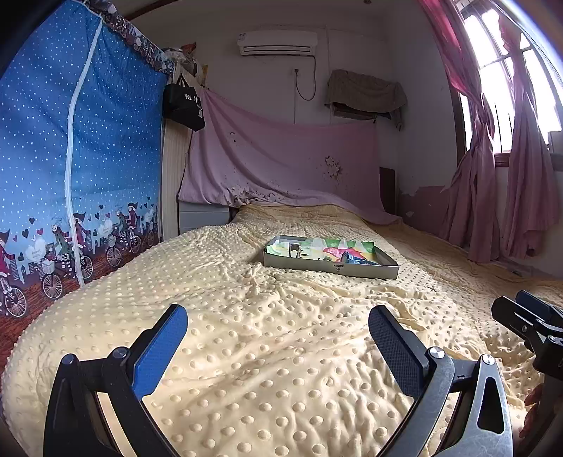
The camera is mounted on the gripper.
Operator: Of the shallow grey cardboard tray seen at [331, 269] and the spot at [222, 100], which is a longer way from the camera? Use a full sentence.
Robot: Given the shallow grey cardboard tray seen at [331, 269] and the spot at [222, 100], the farther one from the lens is the spot at [222, 100].
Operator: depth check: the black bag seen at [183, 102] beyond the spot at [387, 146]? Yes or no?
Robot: no
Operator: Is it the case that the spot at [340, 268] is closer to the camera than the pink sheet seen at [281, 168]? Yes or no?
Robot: yes
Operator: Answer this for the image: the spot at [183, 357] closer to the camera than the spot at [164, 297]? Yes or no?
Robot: yes
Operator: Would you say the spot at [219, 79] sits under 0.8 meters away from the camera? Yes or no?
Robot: no
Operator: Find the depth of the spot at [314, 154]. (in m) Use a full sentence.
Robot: Seen from the camera, the spot at [314, 154] lies at a depth of 1.89 meters.
